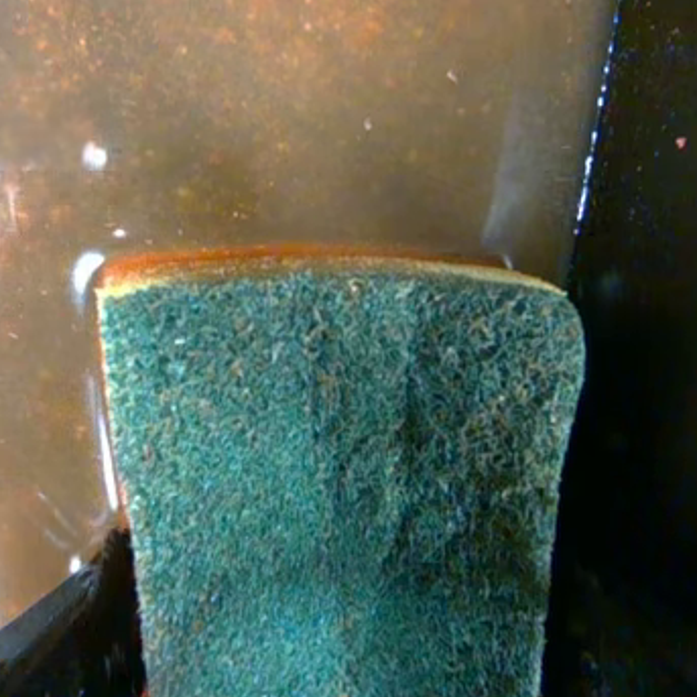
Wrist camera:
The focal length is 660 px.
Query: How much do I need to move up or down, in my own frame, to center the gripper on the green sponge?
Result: up: 1.0 inches
